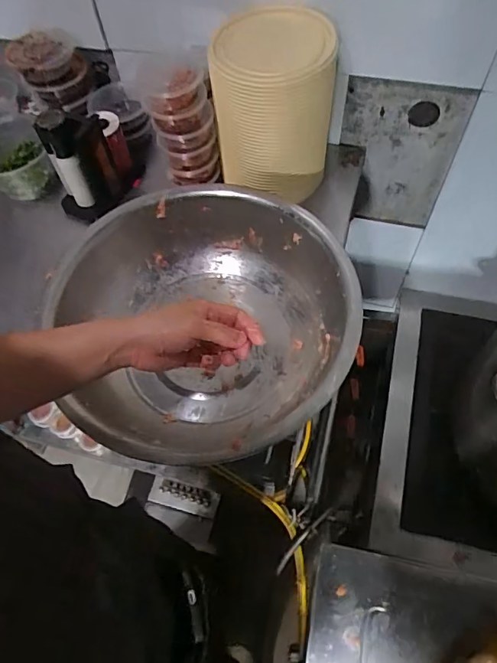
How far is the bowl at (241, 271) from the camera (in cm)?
61.8
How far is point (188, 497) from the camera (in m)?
1.255
